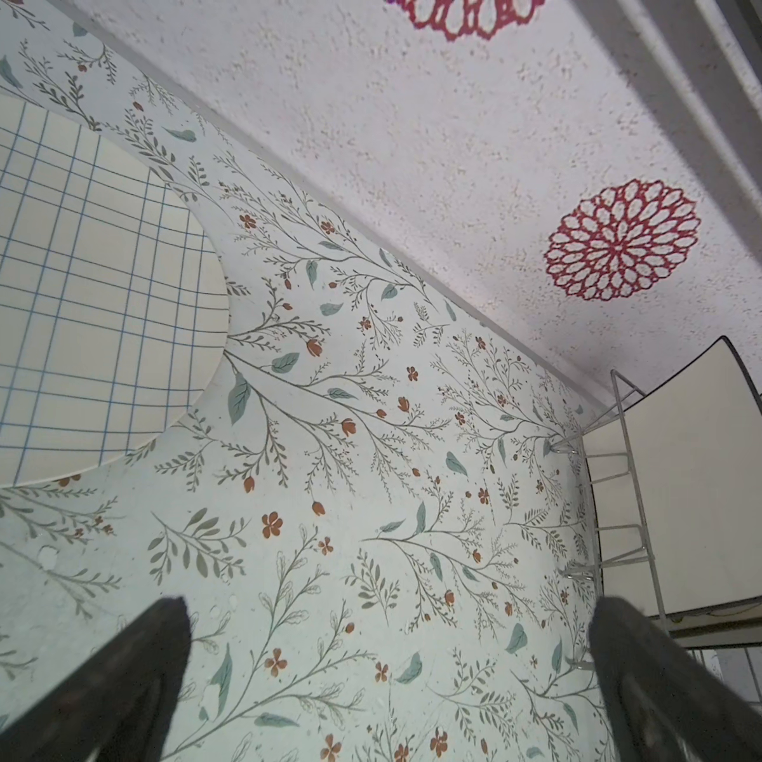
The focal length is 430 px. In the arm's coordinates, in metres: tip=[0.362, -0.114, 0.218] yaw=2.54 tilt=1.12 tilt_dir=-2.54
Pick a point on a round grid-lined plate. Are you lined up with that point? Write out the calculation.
Round grid-lined plate: at (22, 287)
Going straight down, the gripper lands at: (160, 643)
Offset right in the image ≈ -0.124 m
Offset up in the image ≈ 0.181 m
Image right, in the arm's axes = (cos(yaw), sin(yaw)) = (cos(2.54), sin(2.54)) = (-0.824, 0.566)
Image up, in the arm's axes = (-sin(yaw), cos(yaw)) = (-0.566, -0.824)
Move = offset right * image right + offset up * image up = -0.124 * (-0.824, 0.566) + 0.181 * (-0.566, -0.824) = (0.000, -0.219) m
New position = tip + move = (0.362, -0.114) + (0.000, -0.219) = (0.362, -0.333) m
Distance to move = sqrt(0.000^2 + (-0.219)^2) = 0.219 m
Lined up (within 0.02 m)? 0.219 >= 0.02, so no
